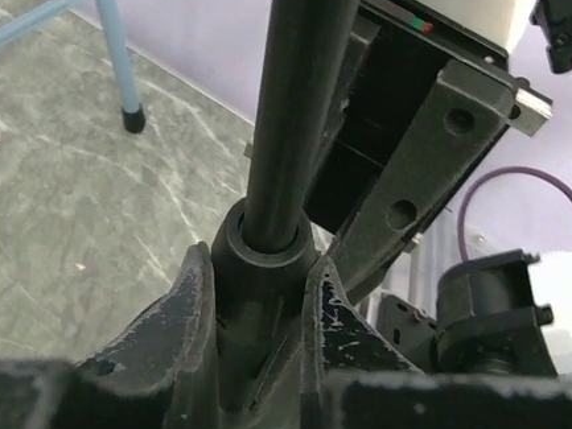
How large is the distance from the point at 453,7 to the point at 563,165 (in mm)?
524

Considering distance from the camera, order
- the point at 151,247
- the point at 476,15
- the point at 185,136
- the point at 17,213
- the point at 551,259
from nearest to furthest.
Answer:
the point at 476,15 < the point at 551,259 < the point at 17,213 < the point at 151,247 < the point at 185,136

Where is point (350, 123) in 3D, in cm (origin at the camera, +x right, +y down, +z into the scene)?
(2.1, -3.0, 18.7)

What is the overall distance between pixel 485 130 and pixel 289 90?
0.091 meters

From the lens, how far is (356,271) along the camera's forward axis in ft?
0.579

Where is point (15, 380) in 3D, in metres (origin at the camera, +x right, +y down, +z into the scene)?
(-0.016, 0.010, 0.034)

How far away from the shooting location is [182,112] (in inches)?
21.59

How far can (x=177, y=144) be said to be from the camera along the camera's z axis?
0.514m

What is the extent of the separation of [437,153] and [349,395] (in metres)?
0.131

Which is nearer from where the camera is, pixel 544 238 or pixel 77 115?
pixel 77 115

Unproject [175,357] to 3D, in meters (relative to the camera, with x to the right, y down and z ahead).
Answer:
(-0.015, 0.020, 0.081)

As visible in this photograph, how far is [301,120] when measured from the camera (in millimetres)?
82

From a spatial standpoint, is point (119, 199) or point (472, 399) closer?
point (472, 399)

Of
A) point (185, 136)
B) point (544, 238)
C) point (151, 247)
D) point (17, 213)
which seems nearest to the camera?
point (17, 213)

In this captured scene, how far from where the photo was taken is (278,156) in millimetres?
90

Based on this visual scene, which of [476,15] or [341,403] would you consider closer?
[341,403]

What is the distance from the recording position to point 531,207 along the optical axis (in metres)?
0.655

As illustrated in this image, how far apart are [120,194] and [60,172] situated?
4.7 cm

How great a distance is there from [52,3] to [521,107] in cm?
31.1

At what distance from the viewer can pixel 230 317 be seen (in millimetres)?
98

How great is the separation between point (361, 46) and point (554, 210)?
57.7 centimetres

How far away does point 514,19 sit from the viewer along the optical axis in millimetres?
155

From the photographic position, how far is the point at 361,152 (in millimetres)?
193
